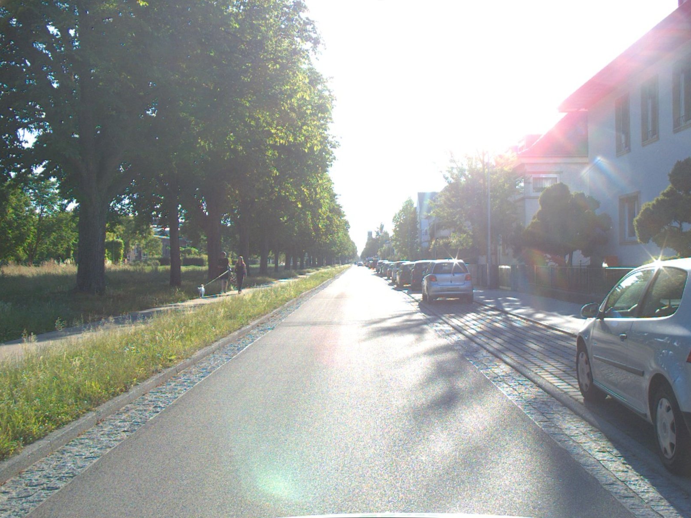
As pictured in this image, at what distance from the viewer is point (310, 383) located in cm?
859

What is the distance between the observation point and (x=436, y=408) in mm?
7050

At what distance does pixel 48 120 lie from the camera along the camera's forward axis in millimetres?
20687

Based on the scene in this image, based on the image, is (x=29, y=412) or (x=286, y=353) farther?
(x=286, y=353)

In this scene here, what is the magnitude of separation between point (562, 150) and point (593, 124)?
12.5 m

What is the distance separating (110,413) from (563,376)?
18.0 ft

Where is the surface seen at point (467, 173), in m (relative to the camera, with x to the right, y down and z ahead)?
(7.42, -4.99, 42.19)

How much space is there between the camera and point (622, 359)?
6.15 m

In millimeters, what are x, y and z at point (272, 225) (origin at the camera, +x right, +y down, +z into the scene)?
(-6636, -2898, 64192)

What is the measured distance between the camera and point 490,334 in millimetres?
14489

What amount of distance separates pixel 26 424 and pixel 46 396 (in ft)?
1.93

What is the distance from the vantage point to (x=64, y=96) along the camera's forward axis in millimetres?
21171

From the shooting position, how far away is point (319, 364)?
1010 centimetres

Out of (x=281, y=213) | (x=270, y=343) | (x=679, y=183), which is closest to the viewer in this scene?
(x=270, y=343)

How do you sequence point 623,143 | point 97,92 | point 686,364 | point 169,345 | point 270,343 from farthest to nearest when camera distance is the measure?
1. point 623,143
2. point 97,92
3. point 270,343
4. point 169,345
5. point 686,364

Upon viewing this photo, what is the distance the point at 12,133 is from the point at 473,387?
14.8 m

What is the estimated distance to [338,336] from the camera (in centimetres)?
1413

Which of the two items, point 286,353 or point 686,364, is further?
point 286,353

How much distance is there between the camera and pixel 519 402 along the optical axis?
7.48 meters

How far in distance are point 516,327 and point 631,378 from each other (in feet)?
32.0

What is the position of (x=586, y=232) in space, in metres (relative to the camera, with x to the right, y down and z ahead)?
(8.94, -0.95, 25.50)

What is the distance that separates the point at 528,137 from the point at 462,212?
31.1ft

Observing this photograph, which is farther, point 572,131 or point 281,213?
point 281,213
